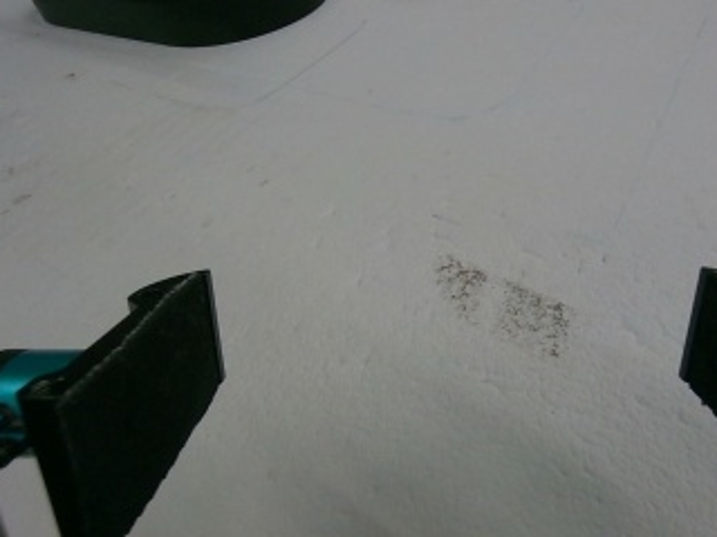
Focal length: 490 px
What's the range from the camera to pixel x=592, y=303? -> 154 mm.
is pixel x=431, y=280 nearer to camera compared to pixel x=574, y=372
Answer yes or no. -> No.
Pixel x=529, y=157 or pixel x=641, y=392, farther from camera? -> Pixel x=529, y=157.
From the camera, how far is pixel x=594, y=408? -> 131 mm.
